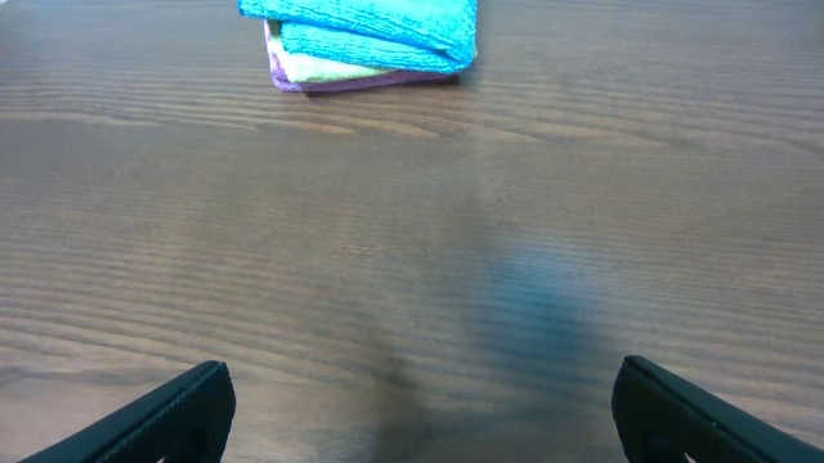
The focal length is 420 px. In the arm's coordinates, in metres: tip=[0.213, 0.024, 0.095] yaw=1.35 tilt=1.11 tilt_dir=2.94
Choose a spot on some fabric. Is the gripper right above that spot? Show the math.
Fabric: at (395, 34)
Spot straight below the gripper: (418, 458)
Offset right in the picture ≈ -0.014 m
Offset up in the picture ≈ 0.244 m
Picture right, in the arm's axes = (cos(yaw), sin(yaw)) = (cos(1.35), sin(1.35)) = (0.219, 0.976)
Picture up, in the arm's axes = (-sin(yaw), cos(yaw)) = (-0.976, 0.219)
Move = offset right × picture right + offset up × picture up = -0.014 × (0.219, 0.976) + 0.244 × (-0.976, 0.219) = (-0.241, 0.040) m
New position = tip + move = (0.213, 0.024) + (-0.241, 0.040) = (-0.028, 0.064) m
Length of the move = √((-0.241)² + 0.040²) = 0.244 m
Lined up (within 0.02 m)? 0.244 ≥ 0.02, so no
